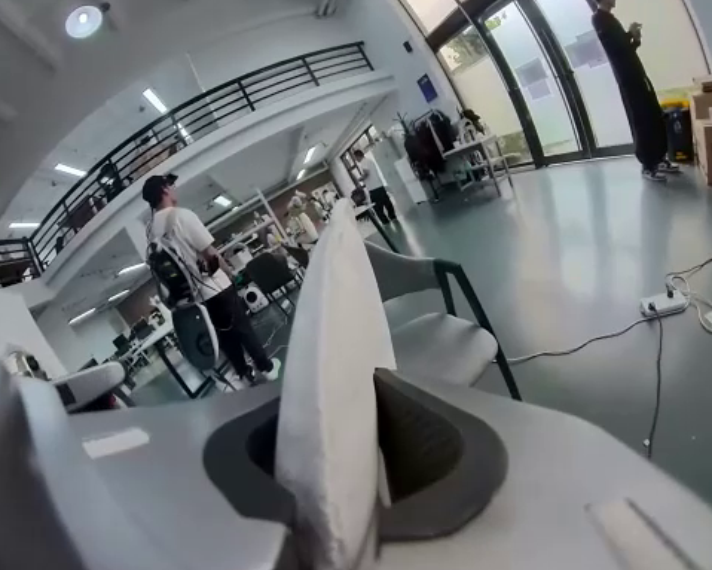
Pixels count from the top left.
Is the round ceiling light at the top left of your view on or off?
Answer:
On
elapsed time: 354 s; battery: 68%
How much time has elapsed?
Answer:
354 s
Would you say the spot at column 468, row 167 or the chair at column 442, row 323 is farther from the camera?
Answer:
spot at column 468, row 167
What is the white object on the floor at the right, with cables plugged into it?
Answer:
A power strip
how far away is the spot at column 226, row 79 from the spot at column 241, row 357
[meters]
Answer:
4.36
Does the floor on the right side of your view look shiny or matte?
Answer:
Shiny, with reflections
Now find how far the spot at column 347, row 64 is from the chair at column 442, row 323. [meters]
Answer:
4.91
